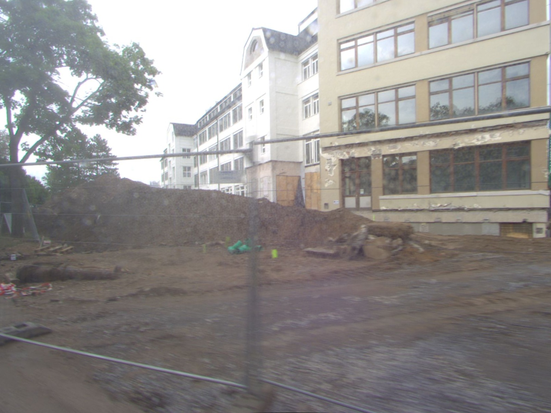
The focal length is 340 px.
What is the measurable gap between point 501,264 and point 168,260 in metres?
8.98

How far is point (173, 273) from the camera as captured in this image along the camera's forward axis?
8009mm

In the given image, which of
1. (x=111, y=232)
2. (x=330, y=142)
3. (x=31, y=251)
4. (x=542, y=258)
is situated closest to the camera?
(x=542, y=258)

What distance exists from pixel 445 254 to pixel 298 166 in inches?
1080

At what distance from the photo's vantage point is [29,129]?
17.0 metres

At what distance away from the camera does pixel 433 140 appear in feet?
66.3

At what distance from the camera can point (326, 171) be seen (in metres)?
24.2

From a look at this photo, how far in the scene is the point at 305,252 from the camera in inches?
415

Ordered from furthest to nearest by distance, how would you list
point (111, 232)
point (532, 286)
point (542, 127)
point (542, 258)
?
point (542, 127) > point (111, 232) > point (542, 258) > point (532, 286)

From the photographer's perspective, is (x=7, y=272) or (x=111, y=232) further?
(x=111, y=232)

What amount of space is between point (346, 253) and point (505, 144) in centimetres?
1503

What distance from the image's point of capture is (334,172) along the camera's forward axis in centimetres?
2378

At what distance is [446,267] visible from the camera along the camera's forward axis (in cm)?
824

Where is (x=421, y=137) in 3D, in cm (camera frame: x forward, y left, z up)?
(2061, -904, 412)

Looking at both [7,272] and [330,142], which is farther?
[330,142]

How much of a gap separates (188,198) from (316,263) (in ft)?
28.5

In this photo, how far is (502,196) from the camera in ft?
59.5

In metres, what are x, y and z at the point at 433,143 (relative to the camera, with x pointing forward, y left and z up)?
(20.13, -9.58, 3.69)

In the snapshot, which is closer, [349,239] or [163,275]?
[163,275]

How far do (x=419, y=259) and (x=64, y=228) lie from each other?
54.2 ft

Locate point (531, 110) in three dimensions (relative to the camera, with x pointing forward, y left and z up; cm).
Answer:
(167, -130, 47)

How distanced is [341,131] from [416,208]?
2031 centimetres

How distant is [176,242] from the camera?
12945 mm
